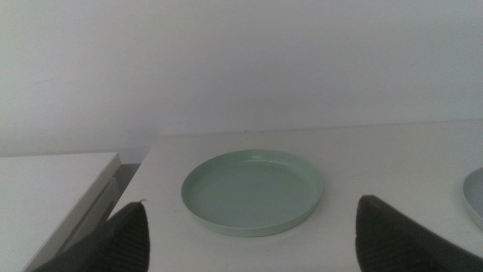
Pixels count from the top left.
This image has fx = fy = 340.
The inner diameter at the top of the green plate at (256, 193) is 18 centimetres.
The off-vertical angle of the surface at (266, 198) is 89 deg.
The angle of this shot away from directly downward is 66 deg.
